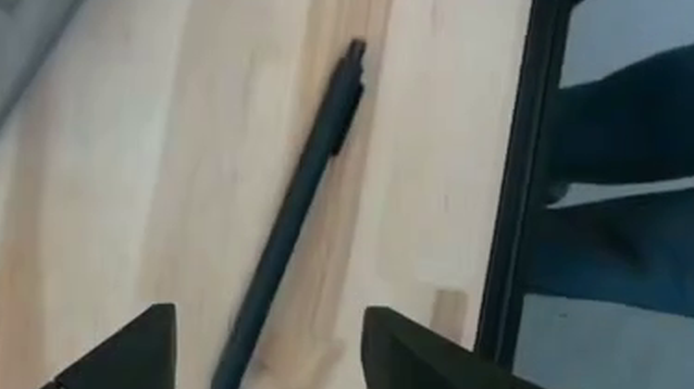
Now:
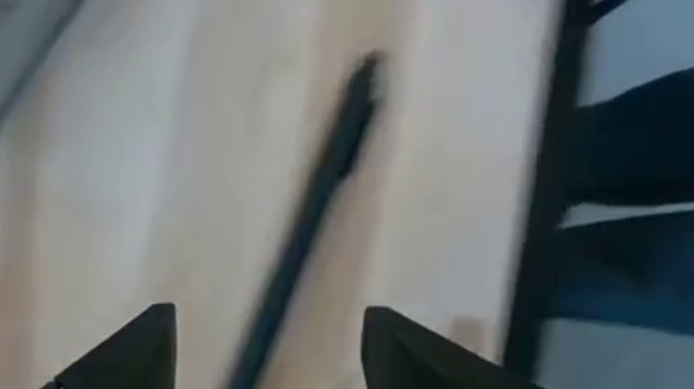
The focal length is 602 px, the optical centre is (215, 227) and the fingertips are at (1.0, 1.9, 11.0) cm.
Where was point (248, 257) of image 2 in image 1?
[243, 236]
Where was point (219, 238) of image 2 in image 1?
[215, 218]
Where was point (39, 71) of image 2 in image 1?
[46, 63]
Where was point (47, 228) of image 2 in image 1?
[55, 210]
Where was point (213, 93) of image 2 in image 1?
[207, 81]
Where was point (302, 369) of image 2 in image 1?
[293, 338]
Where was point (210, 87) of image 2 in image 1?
[203, 76]
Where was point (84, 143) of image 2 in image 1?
[88, 129]
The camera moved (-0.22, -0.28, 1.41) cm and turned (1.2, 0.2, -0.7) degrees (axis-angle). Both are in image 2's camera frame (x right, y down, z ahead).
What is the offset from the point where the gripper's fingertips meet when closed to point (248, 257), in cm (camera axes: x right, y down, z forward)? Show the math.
In image 1: (243, 236)
Lens distortion: small
Without the rotation = (243, 236) rotated by (-1.2, -0.2, 0.7) degrees = (241, 249)
Disparity in y = 249 - 257 = -8 px, too small to triangulate
Depth: about 20.2 cm
Right of the camera = (x - centre x) * depth / focal length = (248 - 215) * 20.2 / 602 = 1.1 cm
Down from the camera = (y - centre y) * depth / focal length = (257 - 227) * 20.2 / 602 = 1.0 cm
From the fingertips = (right, down, depth) - fingertips = (1.1, 1.0, 20.2) - (1.0, 1.9, 11.0) = (0.1, -0.9, 9.2) cm
Between the fingers? no
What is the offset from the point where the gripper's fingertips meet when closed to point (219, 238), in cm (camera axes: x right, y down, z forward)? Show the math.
In image 1: (215, 218)
Lens distortion: small
Without the rotation = (215, 218) rotated by (-1.2, -0.2, 0.7) degrees = (213, 231)
Disparity in y = 231 - 238 = -7 px, too small to triangulate
Depth: about 19.9 cm
Right of the camera = (x - centre x) * depth / focal length = (219 - 215) * 19.9 / 602 = 0.1 cm
Down from the camera = (y - centre y) * depth / focal length = (238 - 227) * 19.9 / 602 = 0.4 cm
From the fingertips = (right, down, depth) - fingertips = (0.1, 0.4, 19.9) - (1.0, 1.9, 11.0) = (-0.9, -1.5, 8.9) cm
Between the fingers? no
